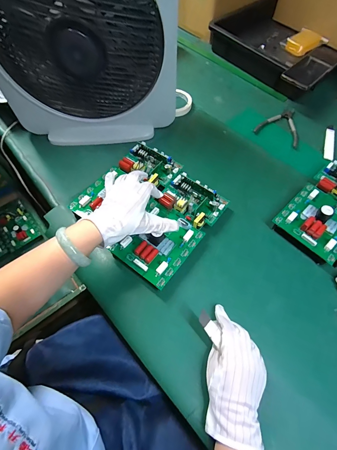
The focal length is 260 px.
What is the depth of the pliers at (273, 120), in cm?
66.6
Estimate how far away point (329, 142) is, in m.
0.631
